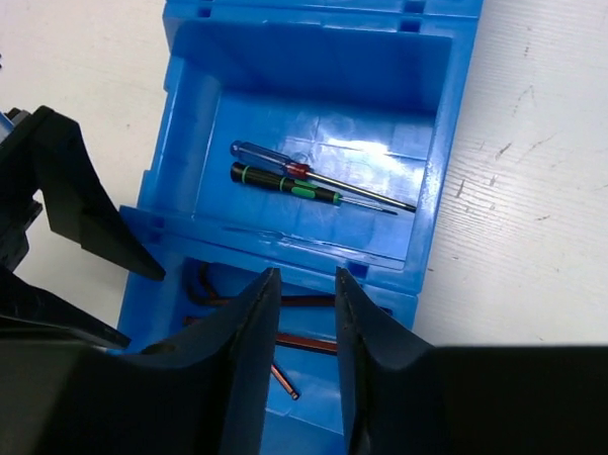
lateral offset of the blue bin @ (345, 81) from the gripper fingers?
2.1 centimeters right.
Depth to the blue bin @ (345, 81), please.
30.3 centimeters.
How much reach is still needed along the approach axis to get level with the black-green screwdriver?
17.5 centimeters.
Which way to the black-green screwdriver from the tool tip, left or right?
Left.
